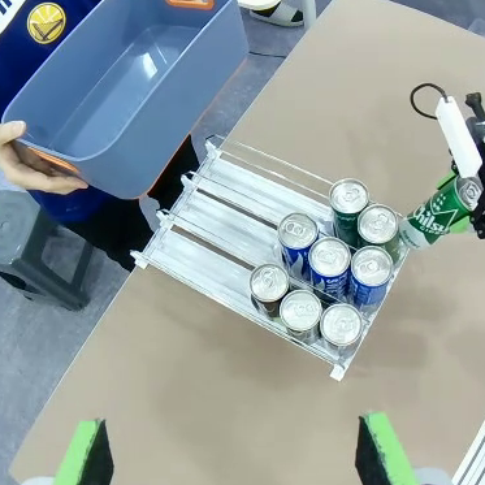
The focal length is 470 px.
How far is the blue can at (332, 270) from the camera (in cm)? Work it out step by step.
Physical size ≈ 4.6 cm
Endpoints: (311, 270), (349, 270)
Size in pixels = 349 − 311 = 38 px
Depth = focal length × physical size / size in pixels = 470 × 4.6 / 38 = 56.9 cm
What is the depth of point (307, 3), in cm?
118.1
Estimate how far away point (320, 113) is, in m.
0.791
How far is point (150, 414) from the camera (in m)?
0.690
